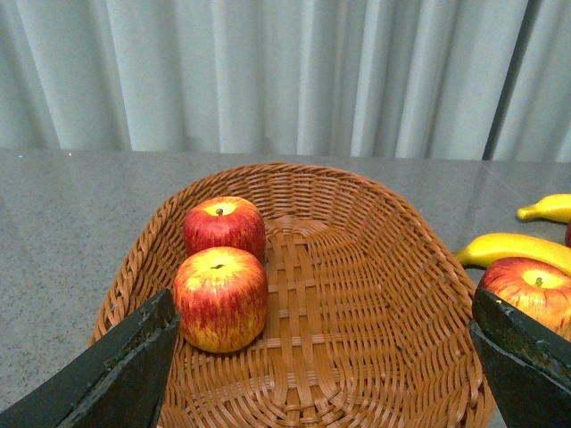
sensor-to-point (172,151) distance = 67.3 cm
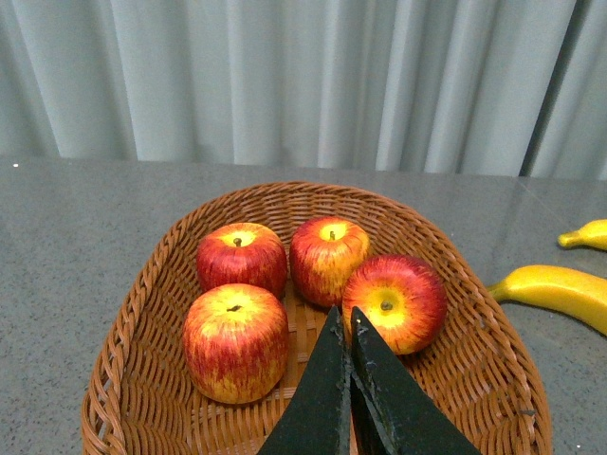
sensor-to-point (457,87) distance = 57.6 cm
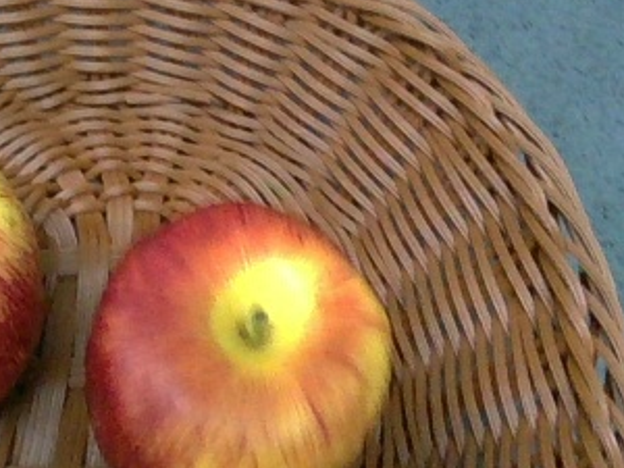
sensor-to-point (512,186) distance = 22.7 cm
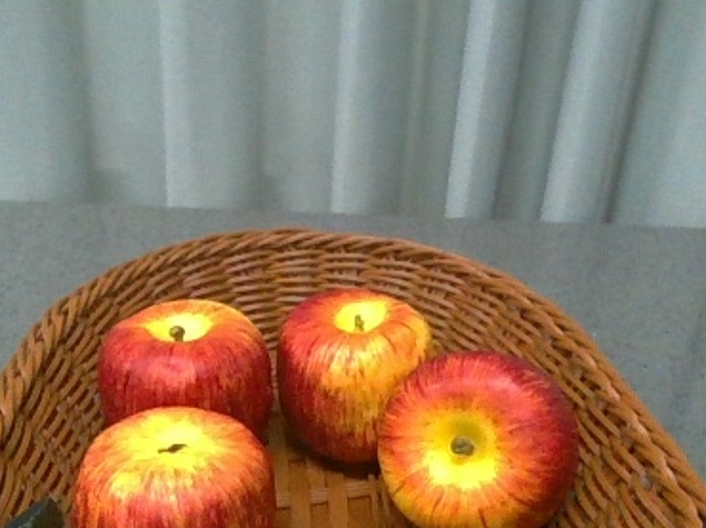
sensor-to-point (176,35) distance = 60.1 cm
